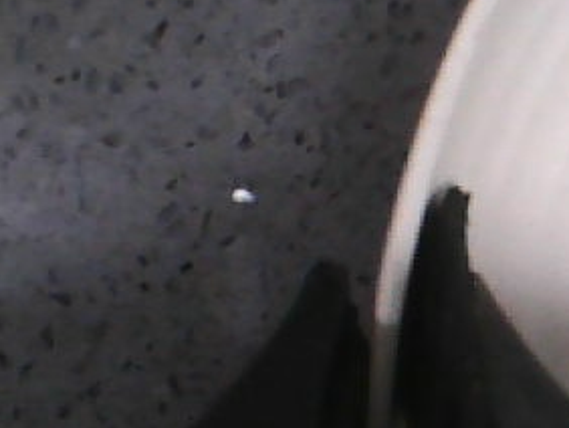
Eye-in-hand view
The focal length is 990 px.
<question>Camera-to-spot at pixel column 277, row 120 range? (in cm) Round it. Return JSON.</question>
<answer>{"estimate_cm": 15}</answer>
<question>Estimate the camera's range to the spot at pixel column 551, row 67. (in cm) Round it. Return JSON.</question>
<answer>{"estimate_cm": 14}</answer>
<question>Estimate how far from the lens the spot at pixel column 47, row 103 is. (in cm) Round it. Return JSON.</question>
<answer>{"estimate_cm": 14}</answer>
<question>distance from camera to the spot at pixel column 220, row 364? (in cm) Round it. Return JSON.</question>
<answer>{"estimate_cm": 15}</answer>
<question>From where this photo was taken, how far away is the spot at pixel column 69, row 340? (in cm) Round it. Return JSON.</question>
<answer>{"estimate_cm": 15}</answer>
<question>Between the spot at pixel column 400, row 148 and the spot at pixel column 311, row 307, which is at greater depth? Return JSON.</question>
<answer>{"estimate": "spot at pixel column 400, row 148"}</answer>
